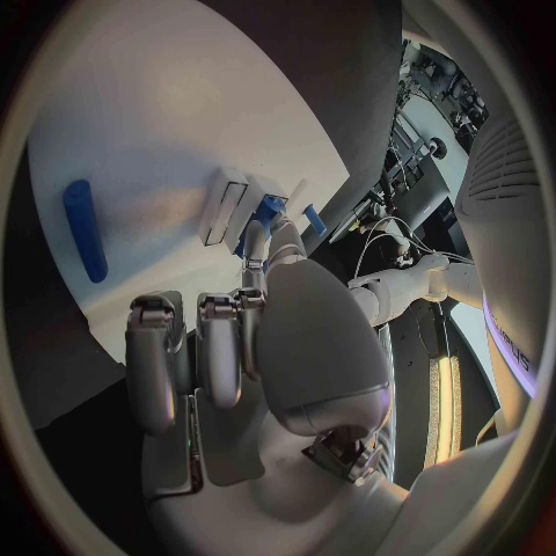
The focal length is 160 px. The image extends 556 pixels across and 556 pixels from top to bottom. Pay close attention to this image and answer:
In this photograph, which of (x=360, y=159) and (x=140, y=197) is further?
(x=360, y=159)

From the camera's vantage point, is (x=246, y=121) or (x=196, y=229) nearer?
(x=246, y=121)

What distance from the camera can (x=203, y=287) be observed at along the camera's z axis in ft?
0.684

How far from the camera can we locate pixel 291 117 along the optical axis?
9.2cm

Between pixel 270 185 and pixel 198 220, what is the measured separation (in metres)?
0.065

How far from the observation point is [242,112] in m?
0.070

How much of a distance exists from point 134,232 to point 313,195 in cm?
22.3

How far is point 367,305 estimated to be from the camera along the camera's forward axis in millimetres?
333

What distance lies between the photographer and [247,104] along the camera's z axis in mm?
68

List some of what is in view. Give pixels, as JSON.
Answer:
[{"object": "cylinder", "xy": [83, 229]}]

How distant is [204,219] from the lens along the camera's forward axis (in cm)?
11.4

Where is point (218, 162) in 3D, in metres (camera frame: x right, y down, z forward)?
(-0.036, -0.060, 0.088)

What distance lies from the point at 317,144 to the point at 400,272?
1.290ft

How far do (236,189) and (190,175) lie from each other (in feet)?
0.106

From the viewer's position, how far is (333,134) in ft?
0.452

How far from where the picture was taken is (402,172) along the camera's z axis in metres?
0.997

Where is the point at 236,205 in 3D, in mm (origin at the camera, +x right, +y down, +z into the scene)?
(-29, -45, 115)

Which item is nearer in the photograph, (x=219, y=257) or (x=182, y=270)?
(x=182, y=270)
